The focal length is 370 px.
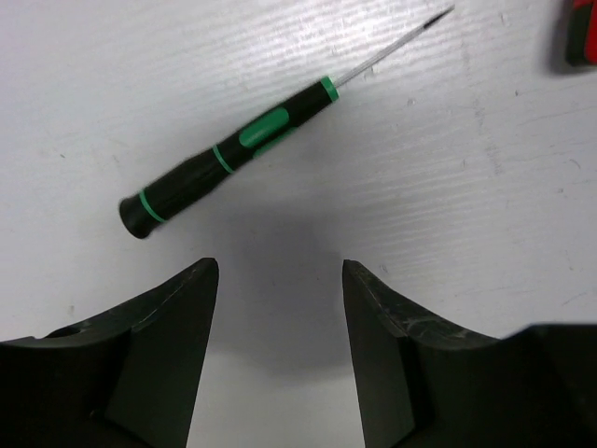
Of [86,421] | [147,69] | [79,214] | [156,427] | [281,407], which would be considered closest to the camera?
[86,421]

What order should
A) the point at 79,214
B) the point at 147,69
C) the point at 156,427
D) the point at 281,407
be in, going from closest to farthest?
the point at 156,427
the point at 147,69
the point at 79,214
the point at 281,407

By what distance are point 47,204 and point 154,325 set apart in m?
0.114

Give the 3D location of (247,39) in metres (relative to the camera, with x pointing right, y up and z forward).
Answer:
(-0.016, 0.070, 0.136)

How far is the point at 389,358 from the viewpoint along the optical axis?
0.076 meters

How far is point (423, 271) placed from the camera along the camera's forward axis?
6.47 inches

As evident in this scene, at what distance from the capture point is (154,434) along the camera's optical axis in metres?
0.087

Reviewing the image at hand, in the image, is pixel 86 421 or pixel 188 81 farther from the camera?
pixel 188 81

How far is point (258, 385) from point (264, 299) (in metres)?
0.053

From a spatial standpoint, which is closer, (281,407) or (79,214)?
(79,214)

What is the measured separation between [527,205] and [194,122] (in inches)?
5.59

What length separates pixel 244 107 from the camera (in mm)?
144

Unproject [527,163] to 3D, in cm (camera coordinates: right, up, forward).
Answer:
(9.5, 2.6, 14.6)

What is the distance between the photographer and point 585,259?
0.159m

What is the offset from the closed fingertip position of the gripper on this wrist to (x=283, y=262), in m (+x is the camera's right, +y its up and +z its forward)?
(0.001, 0.001, 0.017)

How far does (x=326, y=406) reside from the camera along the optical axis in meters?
0.194

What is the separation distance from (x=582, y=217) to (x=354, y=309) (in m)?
0.112

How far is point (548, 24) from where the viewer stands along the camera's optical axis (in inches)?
5.10

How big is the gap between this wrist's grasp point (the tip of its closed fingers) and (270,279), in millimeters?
22

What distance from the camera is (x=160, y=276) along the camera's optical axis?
0.564ft

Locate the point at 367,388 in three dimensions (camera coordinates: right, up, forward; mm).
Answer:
(21, -45, 101)

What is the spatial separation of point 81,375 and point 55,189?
131 mm

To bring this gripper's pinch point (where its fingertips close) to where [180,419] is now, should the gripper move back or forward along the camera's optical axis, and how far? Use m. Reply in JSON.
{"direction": "back", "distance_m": 0.044}

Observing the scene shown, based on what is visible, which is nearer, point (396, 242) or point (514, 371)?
point (514, 371)

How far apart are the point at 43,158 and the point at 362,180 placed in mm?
136

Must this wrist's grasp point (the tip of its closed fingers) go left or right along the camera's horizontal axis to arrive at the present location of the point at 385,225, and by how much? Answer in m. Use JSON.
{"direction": "right", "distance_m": 0.046}

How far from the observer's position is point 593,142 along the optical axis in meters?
0.142
